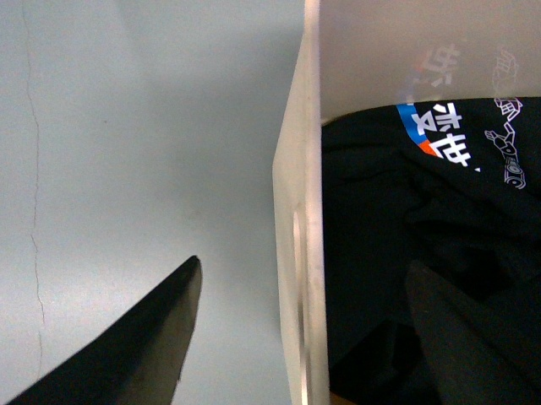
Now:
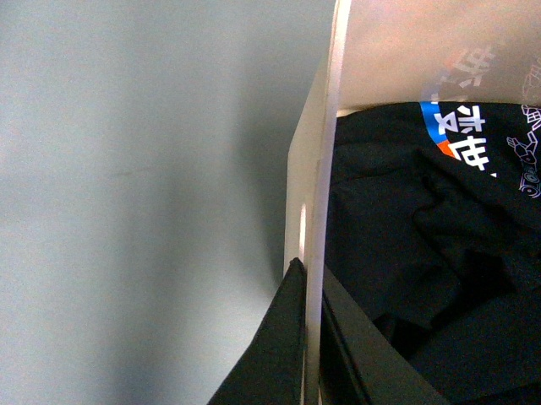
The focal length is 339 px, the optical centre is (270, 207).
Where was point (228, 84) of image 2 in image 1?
[184, 53]
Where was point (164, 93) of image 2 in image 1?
[107, 68]
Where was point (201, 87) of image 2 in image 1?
[151, 58]
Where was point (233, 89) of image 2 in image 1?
[190, 58]
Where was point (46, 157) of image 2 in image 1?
out of view
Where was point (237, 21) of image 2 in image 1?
out of view
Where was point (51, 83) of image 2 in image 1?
out of view
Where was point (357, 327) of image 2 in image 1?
on the gripper
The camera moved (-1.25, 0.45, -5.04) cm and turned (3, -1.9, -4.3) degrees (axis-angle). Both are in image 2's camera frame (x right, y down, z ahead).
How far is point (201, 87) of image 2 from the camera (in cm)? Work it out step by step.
In image 1: (151, 58)
Lens distortion: small
Corrected for the turn = (151, 58) rotated by (-3, 1.9, 4.3) degrees = (176, 72)
Disparity in x = 176 - 201 = -25 px
Pixels from centre = 176 - 270 = -94 px
Depth = (focal length * move right - pixels from centre * move ahead) / disparity = (339 * (-1.25) - (-94) * (-5.04)) / (-25) = (-423.75 - 473.76) / (-25) = -897.51 / (-25) = 35.9 cm
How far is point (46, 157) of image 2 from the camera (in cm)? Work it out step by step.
In image 1: out of view, so can't triangulate
Depth ≈ 33.9 cm
